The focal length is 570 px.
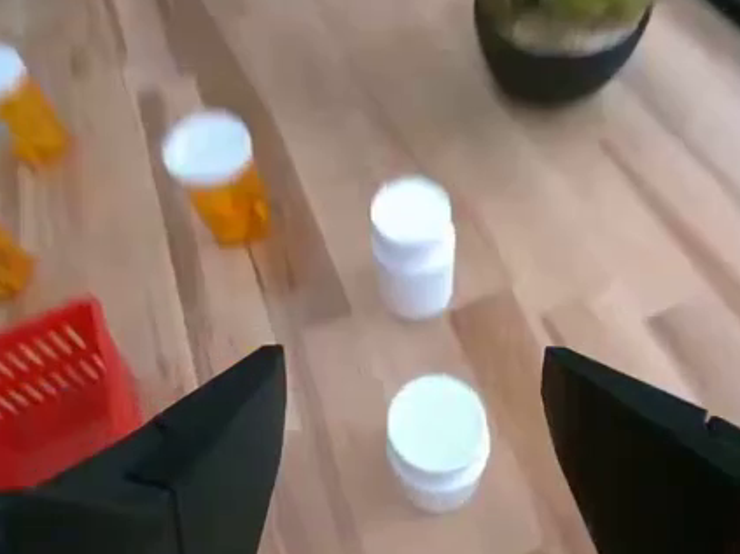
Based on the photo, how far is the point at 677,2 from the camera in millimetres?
406

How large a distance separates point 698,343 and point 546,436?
3.59 inches

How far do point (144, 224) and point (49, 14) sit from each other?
0.262m

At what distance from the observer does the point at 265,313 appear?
309 mm

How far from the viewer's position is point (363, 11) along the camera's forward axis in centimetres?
43.5

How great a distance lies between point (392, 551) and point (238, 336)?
132 millimetres

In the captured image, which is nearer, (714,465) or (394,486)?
(714,465)

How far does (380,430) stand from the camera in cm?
27.2

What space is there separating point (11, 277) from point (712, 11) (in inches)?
19.48

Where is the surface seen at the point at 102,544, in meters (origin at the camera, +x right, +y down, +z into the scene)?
(-0.022, 0.022, 0.047)

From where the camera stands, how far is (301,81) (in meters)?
0.401

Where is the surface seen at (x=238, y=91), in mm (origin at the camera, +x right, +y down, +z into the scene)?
(-93, -132, 402)

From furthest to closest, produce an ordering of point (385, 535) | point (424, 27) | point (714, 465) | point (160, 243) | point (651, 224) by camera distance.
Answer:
point (424, 27), point (160, 243), point (651, 224), point (385, 535), point (714, 465)

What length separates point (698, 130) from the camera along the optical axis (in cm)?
34.6

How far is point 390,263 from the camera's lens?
259 millimetres

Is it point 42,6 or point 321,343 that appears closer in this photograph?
point 321,343

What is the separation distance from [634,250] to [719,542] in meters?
0.273

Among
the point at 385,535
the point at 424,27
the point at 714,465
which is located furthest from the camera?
the point at 424,27

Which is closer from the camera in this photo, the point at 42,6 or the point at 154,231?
the point at 154,231

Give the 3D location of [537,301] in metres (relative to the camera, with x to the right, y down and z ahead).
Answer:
(0.088, 0.013, 0.298)

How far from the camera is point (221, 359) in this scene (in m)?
0.298

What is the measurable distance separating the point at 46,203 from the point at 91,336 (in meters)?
0.145

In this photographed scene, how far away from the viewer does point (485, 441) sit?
0.204m
